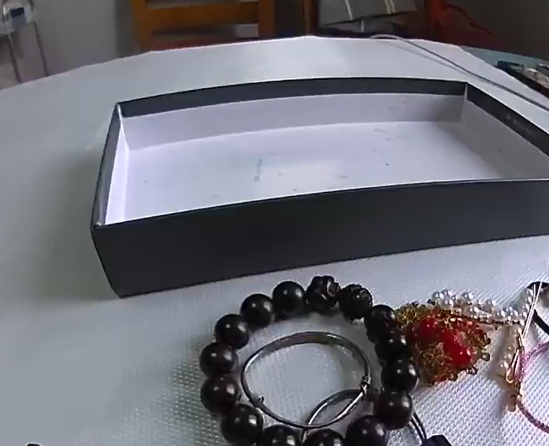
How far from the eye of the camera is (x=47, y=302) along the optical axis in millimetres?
197

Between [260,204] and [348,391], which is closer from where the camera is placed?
[348,391]

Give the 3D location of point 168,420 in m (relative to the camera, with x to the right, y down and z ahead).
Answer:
(-0.038, 0.071, 0.146)

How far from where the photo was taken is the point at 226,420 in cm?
13.4

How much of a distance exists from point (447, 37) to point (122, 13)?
3.135 feet

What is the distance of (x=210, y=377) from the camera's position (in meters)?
0.150

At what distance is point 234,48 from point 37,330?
0.533 meters

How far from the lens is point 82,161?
0.324 m

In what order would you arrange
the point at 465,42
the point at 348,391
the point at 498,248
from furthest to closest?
the point at 465,42, the point at 498,248, the point at 348,391

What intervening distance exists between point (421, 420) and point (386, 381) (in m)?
0.020

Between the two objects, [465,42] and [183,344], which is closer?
[183,344]

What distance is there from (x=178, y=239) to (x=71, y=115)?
0.314 meters

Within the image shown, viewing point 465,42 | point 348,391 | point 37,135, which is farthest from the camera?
point 465,42

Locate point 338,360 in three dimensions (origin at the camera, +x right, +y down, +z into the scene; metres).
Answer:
(0.026, 0.054, 0.169)

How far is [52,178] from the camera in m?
0.308

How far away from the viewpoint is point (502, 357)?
16.5 centimetres

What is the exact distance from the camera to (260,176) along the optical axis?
0.927ft

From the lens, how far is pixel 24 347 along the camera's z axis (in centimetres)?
17.3

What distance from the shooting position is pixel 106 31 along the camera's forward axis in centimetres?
122.2

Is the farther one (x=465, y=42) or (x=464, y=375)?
(x=465, y=42)

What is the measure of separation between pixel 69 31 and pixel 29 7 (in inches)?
6.48

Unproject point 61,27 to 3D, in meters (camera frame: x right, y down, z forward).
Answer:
(-0.613, -0.632, 1.152)

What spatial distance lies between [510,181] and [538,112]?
1.065ft
